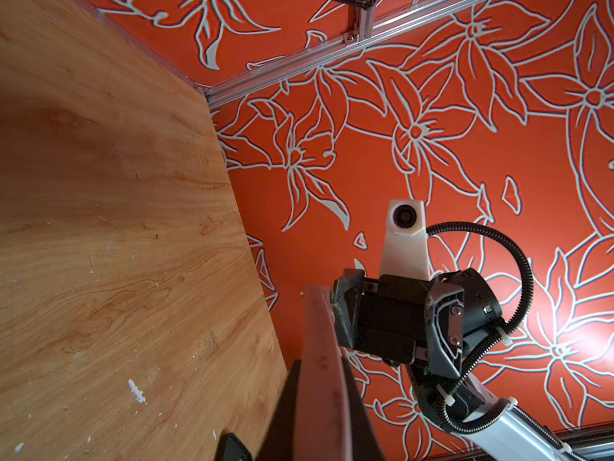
I want to know how far point (x=547, y=202) is from the camera. -> Roughly 61.3 centimetres
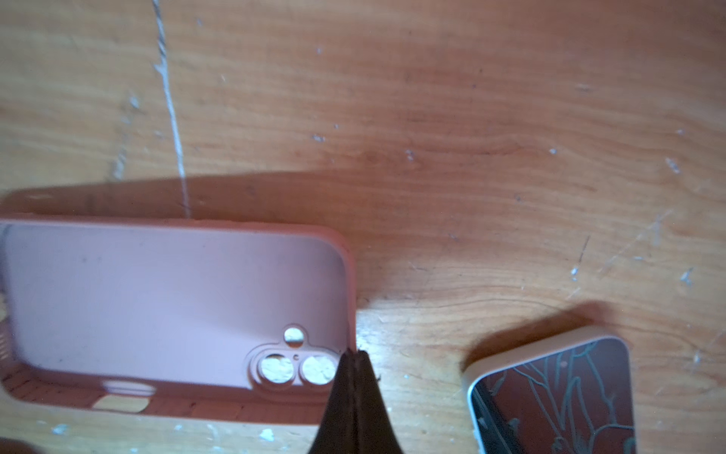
I want to know how far point (x=183, y=196) is from the camera. -> Roughly 10.4 centimetres
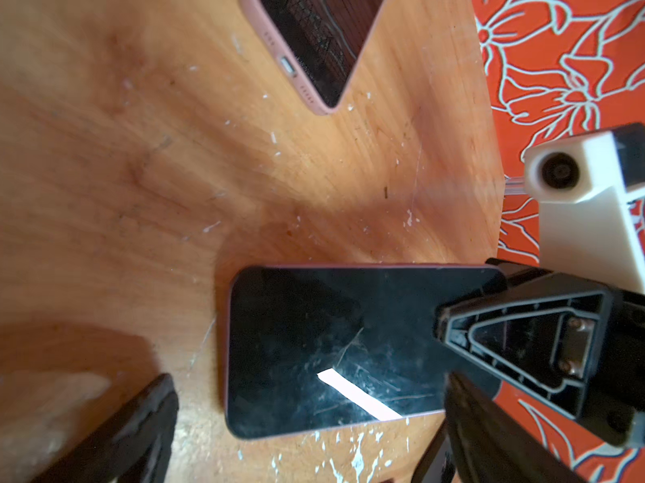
I want to know how far point (x=264, y=454) is from the camera. -> Roughly 14.0 centimetres
